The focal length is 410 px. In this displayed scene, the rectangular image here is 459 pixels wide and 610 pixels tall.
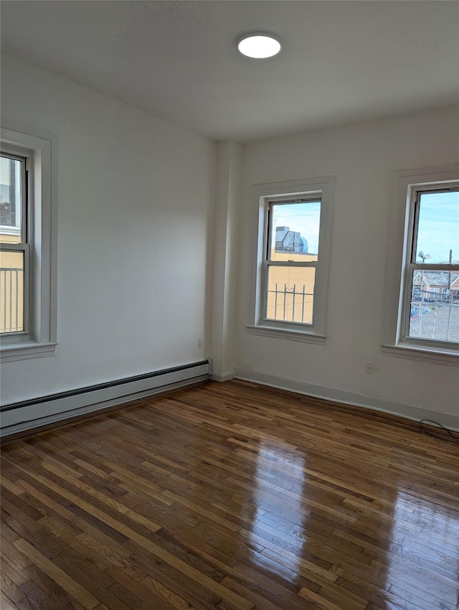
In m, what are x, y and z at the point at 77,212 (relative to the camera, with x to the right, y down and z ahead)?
(-1.26, -0.77, 3.43)

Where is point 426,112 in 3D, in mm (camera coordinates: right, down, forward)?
(1732, -1694, 3621)

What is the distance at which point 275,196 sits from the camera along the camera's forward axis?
4.67 m

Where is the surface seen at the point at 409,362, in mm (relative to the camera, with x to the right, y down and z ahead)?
(1667, 529, 3818)

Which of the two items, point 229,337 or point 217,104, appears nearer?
point 217,104

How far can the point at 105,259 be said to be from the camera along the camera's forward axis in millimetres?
3676

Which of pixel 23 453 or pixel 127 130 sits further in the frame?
pixel 127 130

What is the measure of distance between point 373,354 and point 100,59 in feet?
11.1

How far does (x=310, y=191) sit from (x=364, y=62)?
1606 millimetres

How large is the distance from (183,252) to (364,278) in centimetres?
191

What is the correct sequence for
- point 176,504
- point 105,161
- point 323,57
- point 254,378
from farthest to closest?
1. point 254,378
2. point 105,161
3. point 323,57
4. point 176,504

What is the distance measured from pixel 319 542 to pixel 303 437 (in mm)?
1298

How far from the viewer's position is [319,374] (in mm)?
4375

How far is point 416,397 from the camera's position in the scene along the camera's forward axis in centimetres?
379

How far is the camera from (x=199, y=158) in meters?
4.56

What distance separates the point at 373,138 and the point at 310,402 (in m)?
2.66

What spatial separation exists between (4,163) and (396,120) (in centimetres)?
337

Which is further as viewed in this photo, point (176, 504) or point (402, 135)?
point (402, 135)

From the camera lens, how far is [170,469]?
107 inches

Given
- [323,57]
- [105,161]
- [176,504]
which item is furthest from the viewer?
[105,161]

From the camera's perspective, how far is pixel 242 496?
243 cm

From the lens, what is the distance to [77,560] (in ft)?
6.11

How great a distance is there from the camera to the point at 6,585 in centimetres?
170
